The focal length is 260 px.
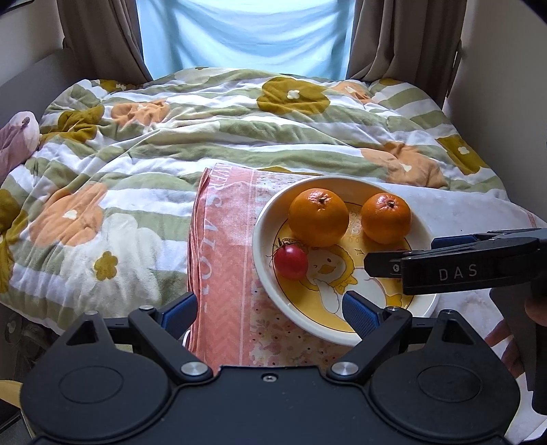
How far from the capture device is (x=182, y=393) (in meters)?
0.052

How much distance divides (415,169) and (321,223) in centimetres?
59.1

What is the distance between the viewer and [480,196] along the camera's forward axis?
0.352 m

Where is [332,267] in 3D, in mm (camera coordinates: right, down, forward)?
(63, 30, 251)

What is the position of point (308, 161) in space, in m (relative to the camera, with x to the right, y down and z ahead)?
(0.100, -0.201, 0.642)

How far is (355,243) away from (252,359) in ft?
0.531

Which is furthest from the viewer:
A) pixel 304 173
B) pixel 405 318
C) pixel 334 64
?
pixel 334 64

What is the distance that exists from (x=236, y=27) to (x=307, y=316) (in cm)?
143.5

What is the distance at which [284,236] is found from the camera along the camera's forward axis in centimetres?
26.8

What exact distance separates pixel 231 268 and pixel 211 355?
8.9 centimetres

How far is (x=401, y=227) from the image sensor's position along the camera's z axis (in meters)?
0.244

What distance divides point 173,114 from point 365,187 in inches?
29.95

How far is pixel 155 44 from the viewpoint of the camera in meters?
1.014

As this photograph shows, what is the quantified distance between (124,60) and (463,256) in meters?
1.524

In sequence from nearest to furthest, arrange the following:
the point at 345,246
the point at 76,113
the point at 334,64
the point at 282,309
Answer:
the point at 282,309 → the point at 345,246 → the point at 76,113 → the point at 334,64

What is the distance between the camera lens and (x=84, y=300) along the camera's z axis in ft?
1.417

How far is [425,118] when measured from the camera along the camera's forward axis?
851 millimetres

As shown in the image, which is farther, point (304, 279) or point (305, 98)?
point (305, 98)

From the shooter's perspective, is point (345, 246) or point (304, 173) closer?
point (345, 246)

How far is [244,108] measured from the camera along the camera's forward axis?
0.794 meters

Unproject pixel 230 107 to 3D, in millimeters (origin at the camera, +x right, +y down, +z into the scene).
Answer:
(-135, -452, 795)

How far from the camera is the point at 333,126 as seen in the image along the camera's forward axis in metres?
0.737

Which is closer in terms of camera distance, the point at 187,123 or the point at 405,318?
the point at 405,318
